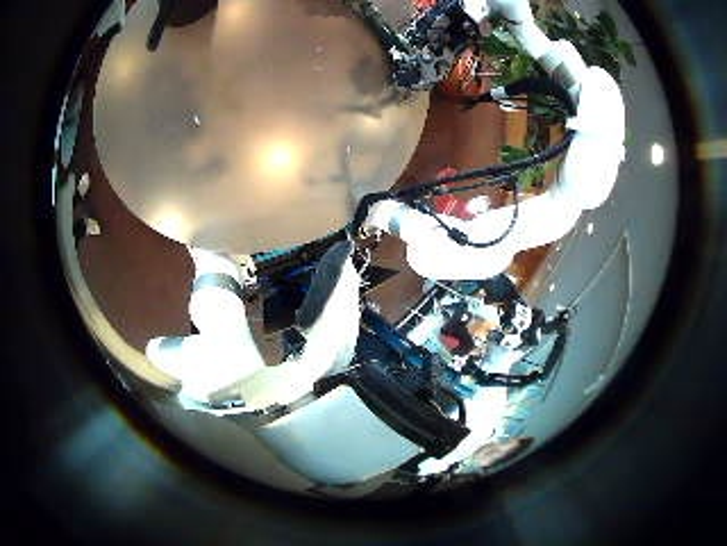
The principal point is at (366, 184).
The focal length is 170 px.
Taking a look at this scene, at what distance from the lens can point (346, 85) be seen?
0.345 m

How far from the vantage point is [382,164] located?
463 millimetres

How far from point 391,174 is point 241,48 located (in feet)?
1.503

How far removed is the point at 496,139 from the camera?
12.451 ft

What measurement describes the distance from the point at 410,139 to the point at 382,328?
0.843m

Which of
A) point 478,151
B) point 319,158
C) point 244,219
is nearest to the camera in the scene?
point 244,219

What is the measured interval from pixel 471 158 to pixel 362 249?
2959mm

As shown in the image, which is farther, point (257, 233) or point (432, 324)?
point (432, 324)

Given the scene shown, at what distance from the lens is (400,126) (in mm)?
476

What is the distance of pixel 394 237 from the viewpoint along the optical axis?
1820 mm

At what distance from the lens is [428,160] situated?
189.3cm

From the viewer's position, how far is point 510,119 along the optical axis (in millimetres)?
4083

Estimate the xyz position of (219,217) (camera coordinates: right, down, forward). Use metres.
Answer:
(-0.259, 0.058, 0.240)

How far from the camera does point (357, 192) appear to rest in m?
0.427

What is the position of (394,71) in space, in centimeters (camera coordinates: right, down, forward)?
(7.7, -30.8, 41.5)

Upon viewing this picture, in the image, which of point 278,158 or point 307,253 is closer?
point 278,158

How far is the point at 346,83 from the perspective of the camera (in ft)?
1.126

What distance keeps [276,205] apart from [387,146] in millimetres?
311

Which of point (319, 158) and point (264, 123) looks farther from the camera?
point (319, 158)

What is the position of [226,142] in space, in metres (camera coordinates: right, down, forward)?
(-0.231, -0.070, 0.229)

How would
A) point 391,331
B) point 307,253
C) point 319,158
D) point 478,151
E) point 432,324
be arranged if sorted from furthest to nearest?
1. point 478,151
2. point 432,324
3. point 391,331
4. point 307,253
5. point 319,158

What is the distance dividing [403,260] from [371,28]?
2.243m

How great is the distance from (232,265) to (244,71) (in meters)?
0.362
